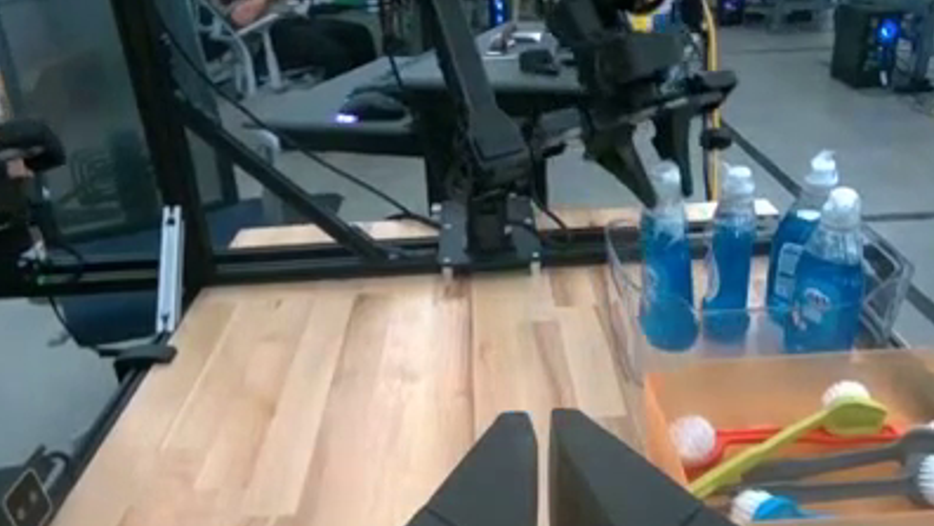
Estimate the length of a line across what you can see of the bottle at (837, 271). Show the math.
True size ≈ 5.5 cm
Edges: (798, 267), (863, 275)
Size in pixels = √((863 - 798)² + (275 - 267)²) = 65 px
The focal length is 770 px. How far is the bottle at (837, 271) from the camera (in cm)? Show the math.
Depth = focal length × true size / size in pixels = 770 × 5.5 / 65 = 65.2 cm
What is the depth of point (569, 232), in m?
0.993
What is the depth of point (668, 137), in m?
0.660
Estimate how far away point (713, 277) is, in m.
0.755
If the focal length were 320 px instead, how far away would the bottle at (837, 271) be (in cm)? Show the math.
Depth = focal length × true size / size in pixels = 320 × 5.5 / 65 = 27.1 cm
